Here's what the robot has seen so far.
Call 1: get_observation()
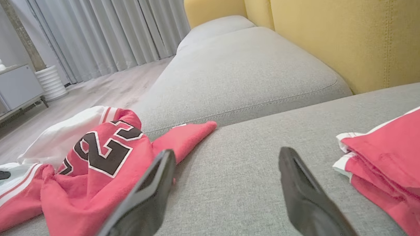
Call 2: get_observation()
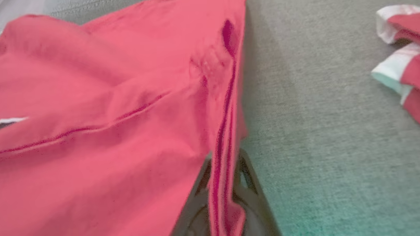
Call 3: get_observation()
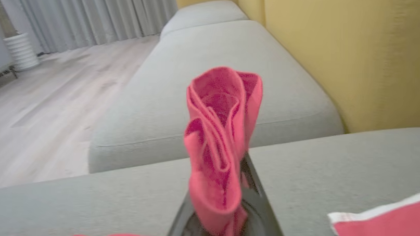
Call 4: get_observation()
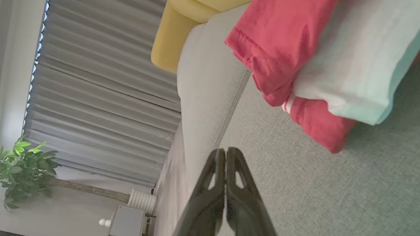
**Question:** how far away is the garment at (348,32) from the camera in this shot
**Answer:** About 5.7 inches

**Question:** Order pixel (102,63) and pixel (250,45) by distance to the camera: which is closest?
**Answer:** Pixel (250,45)

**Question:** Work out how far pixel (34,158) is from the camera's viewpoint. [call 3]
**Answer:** About 47.9 inches

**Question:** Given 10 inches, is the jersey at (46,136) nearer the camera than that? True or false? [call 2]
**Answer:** True

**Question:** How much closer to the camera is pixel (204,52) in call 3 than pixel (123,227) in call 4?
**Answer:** 74.4 inches

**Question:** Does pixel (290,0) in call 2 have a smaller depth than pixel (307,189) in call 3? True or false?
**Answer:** True

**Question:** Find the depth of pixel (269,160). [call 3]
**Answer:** About 13.6 inches

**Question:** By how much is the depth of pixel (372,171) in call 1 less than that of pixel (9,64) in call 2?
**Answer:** 1.3 inches

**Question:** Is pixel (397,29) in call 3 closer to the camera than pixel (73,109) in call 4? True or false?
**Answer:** True

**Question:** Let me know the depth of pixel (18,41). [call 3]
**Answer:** About 109.8 inches

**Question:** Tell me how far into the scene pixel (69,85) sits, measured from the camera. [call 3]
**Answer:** About 83.9 inches

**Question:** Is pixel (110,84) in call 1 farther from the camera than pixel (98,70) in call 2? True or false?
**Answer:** True

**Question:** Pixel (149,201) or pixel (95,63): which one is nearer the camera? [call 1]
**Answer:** Pixel (149,201)

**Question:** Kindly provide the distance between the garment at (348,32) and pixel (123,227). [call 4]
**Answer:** About 121.9 inches

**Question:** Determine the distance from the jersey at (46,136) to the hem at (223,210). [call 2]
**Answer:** About 4.4 inches

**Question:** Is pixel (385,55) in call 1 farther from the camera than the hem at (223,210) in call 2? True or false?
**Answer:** True

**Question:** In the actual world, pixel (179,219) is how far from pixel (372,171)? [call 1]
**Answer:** About 6.5 inches

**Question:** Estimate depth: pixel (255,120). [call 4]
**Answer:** About 12.4 inches

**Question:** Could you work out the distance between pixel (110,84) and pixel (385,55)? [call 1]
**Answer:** About 116.8 inches

